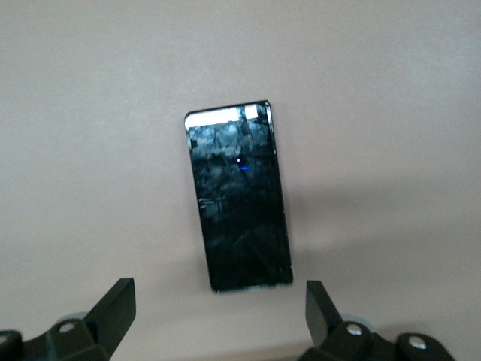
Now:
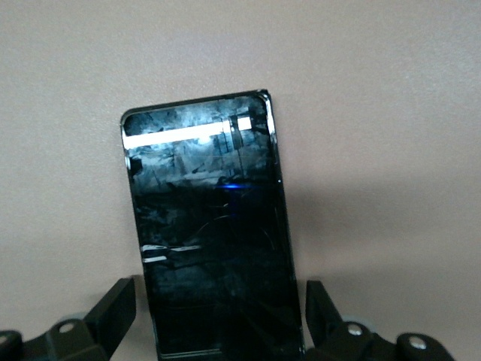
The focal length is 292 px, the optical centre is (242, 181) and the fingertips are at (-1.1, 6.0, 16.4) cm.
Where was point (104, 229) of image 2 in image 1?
[173, 181]
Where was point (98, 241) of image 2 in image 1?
[170, 188]
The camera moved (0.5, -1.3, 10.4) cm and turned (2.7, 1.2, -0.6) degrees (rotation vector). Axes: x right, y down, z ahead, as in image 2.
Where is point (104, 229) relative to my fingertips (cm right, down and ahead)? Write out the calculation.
In image 1: (173, 181)
Lens distortion: small
Without the rotation = (173, 181) rotated by (-2.7, -1.2, 0.6) degrees = (166, 194)
Disparity in x = 166 - 104 = 62 px
Pixels from centre = 166 - 242 = -76 px
Depth = (focal length * move right - pixels from centre * move ahead) / disparity = (292 * 0.5 - (-76) * 10.4) / 62 = (146 - (-790.4)) / 62 = 936.4 / 62 = 15.1 cm
Right of the camera = (x - centre x) * depth / focal length = (104 - 242) * 15.1 / 292 = -7.1 cm
Down from the camera = (y - centre y) * depth / focal length = (229 - 181) * 15.1 / 292 = 2.5 cm
From the fingertips = (right, down, depth) - fingertips = (-7.1, 2.5, 15.1) - (-1.1, 6.0, 16.4) = (-6.0, -3.5, -1.3) cm
Between the fingers? no
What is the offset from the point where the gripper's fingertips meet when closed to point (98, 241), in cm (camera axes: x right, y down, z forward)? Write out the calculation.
In image 1: (170, 188)
Lens distortion: small
Without the rotation = (170, 188) rotated by (-2.7, -1.2, 0.6) degrees = (163, 201)
Disparity in x = 163 - 98 = 65 px
Pixels from centre = 163 - 242 = -79 px
Depth = (focal length * move right - pixels from centre * move ahead) / disparity = (292 * 0.5 - (-79) * 10.4) / 65 = (146 - (-821.6)) / 65 = 967.6 / 65 = 14.9 cm
Right of the camera = (x - centre x) * depth / focal length = (98 - 242) * 14.9 / 292 = -7.3 cm
Down from the camera = (y - centre y) * depth / focal length = (241 - 181) * 14.9 / 292 = 3.1 cm
From the fingertips = (right, down, depth) - fingertips = (-7.3, 3.1, 14.9) - (-1.1, 6.0, 16.4) = (-6.2, -2.9, -1.5) cm
Between the fingers? no
